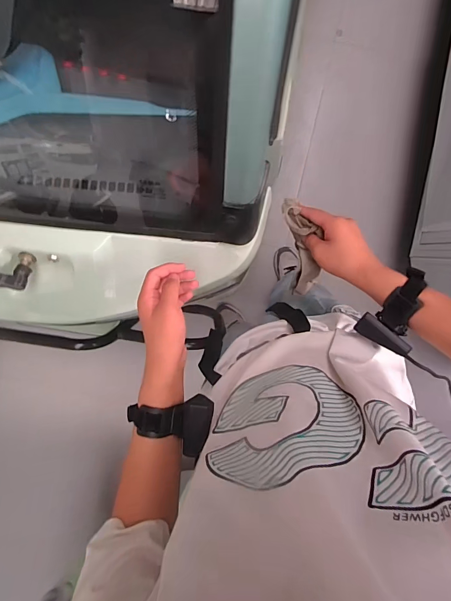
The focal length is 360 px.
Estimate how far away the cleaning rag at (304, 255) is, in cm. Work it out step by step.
Edges: (289, 198), (304, 294)
Real size ≈ 14.6 cm
Apparent size = sqrt((304 - 289)^2 + (294 - 198)^2) = 97 px
Distance = focal length * real size / apparent size = 360 * 14.6 / 97 = 54.2 cm
